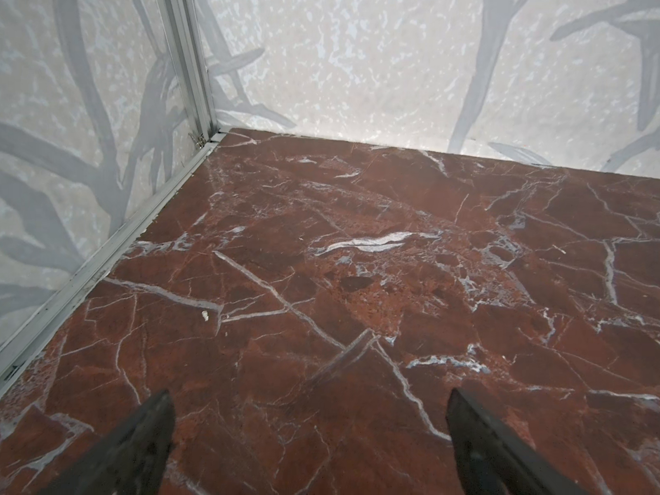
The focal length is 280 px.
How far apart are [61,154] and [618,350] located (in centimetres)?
48.7

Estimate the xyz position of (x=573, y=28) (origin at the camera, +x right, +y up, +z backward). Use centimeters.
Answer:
(26.8, 22.6, -32.6)

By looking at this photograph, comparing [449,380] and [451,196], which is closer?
[449,380]

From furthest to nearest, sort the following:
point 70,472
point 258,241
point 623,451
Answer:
point 258,241
point 623,451
point 70,472

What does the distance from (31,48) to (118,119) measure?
9.0 centimetres

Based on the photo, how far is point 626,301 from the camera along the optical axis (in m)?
0.24

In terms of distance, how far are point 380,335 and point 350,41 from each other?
0.34 meters

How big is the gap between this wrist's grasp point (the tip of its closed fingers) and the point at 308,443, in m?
0.08

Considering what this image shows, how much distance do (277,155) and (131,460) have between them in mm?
339

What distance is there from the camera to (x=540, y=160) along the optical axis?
418mm

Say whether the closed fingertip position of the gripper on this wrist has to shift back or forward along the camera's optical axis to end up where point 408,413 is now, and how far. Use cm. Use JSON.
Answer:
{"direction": "forward", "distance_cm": 7.8}

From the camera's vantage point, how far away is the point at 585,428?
6.92 inches

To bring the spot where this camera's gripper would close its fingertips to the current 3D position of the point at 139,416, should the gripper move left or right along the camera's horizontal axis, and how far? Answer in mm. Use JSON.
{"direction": "left", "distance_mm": 47}

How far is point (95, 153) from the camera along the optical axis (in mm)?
279

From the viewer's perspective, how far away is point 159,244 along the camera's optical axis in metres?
0.25

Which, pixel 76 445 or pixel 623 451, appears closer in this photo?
pixel 76 445

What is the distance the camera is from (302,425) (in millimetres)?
162

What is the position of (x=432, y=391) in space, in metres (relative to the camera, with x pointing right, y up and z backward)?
(0.064, -0.086, -0.182)

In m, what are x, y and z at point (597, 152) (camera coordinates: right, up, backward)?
(0.361, 0.121, -0.403)

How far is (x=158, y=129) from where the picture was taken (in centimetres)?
36.3

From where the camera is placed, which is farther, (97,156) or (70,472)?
(97,156)

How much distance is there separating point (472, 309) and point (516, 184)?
0.20 metres

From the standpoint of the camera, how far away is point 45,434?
0.15 metres

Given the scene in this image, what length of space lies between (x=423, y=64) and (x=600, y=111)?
22.8cm

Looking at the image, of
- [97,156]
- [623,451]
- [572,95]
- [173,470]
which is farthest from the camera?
[572,95]

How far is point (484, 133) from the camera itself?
1.337ft

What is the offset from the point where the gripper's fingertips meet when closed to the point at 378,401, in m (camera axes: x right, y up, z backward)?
(0.037, -0.039, -0.081)
